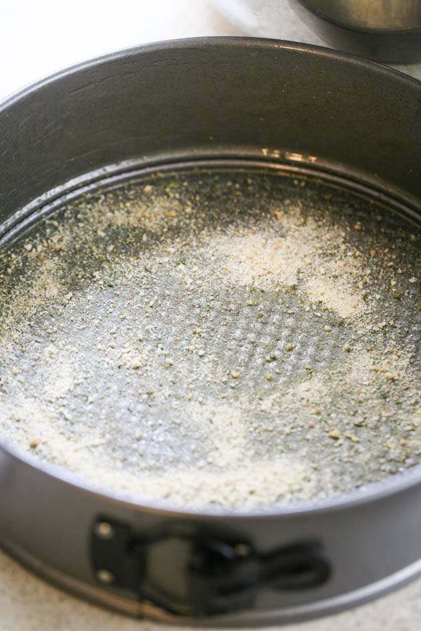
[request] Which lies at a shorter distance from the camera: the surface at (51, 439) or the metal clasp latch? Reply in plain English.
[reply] The metal clasp latch is closer to the camera.
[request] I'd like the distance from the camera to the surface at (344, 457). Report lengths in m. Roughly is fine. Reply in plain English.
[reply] About 0.47 m from the camera.
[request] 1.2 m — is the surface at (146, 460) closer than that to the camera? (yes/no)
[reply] yes
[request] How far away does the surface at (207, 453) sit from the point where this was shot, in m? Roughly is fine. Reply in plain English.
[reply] About 0.47 m.
